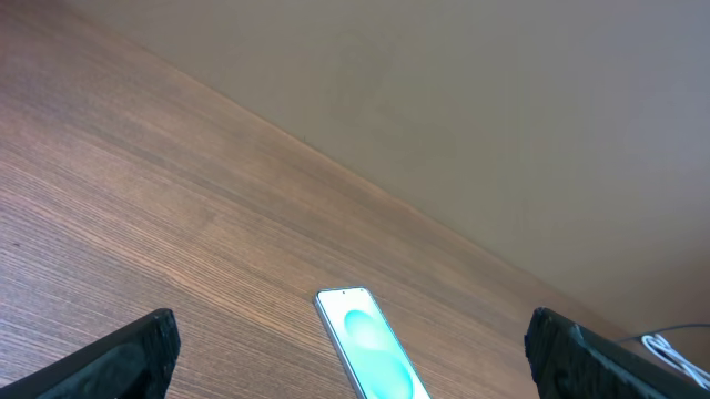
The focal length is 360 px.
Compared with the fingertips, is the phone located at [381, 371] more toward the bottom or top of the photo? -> bottom
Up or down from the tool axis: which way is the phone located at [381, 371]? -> down
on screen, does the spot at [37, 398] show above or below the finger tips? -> below
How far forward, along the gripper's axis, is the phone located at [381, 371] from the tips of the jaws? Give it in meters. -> approximately 0.145 meters
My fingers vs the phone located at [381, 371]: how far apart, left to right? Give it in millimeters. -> right 22 millimeters
